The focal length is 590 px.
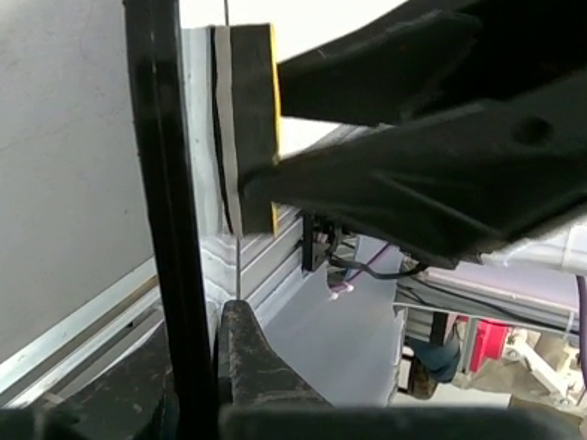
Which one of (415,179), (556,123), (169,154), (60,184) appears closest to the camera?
(169,154)

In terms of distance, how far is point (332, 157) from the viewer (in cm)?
16.8

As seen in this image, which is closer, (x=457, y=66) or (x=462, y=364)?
(x=457, y=66)

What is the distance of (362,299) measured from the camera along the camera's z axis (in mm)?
785

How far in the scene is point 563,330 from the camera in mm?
898

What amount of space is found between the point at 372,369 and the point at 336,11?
23.65 inches

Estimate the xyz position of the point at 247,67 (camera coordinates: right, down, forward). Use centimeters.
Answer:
(-1.3, -4.0, 15.7)

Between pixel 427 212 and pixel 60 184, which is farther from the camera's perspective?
pixel 60 184

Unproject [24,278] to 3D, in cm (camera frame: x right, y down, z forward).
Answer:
(-12.3, 2.7, 25.6)

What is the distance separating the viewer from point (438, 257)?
20.3 cm

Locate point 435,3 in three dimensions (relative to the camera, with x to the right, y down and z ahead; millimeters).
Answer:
(41, -63, 177)

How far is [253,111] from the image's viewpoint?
0.16m

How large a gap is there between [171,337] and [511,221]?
13.3 cm

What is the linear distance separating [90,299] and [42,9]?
0.473 ft

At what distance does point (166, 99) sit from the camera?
6.1cm

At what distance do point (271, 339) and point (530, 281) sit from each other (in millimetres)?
531

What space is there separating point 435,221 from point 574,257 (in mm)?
366

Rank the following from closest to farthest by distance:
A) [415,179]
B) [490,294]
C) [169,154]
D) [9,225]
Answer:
[169,154] → [415,179] → [9,225] → [490,294]

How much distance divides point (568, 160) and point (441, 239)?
5.0 centimetres

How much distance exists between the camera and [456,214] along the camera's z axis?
0.609ft

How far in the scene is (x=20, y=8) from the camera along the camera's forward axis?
0.23m

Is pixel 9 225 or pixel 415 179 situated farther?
pixel 9 225

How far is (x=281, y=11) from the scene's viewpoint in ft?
1.39
